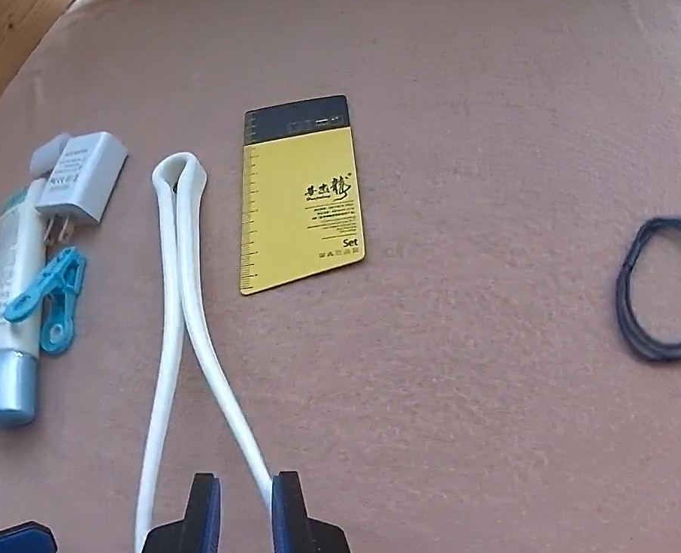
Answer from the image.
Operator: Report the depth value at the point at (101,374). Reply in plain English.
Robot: Its depth is about 17.5 cm.
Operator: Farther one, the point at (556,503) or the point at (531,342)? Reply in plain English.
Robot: The point at (531,342) is further away.
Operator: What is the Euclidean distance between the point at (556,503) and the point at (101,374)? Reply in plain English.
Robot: Around 18.2 cm, point to point.
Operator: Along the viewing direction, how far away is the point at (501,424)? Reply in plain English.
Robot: Somewhere near 13.6 cm.
